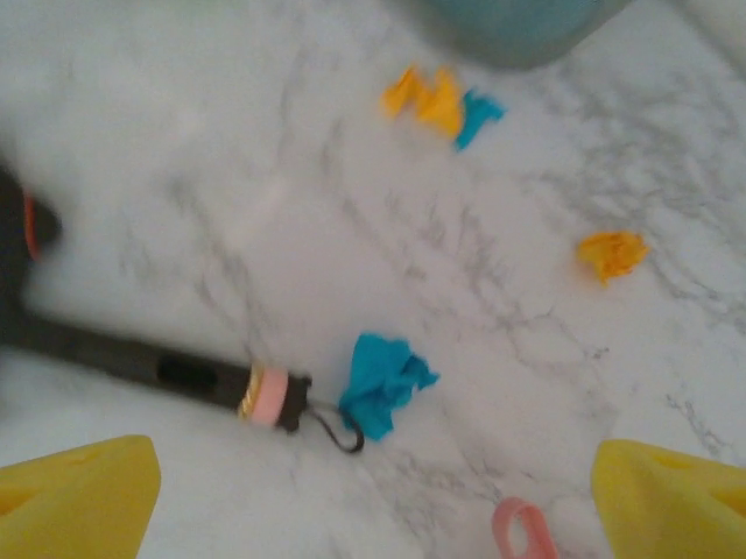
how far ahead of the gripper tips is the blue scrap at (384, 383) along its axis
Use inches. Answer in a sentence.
The gripper's remaining advance to be level with the blue scrap at (384, 383) is 5 in.

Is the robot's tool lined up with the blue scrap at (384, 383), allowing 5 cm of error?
no

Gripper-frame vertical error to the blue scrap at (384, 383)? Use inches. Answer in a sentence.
The TCP, moving up or down in the gripper frame to center on the blue scrap at (384, 383), needs to go 3 in down.

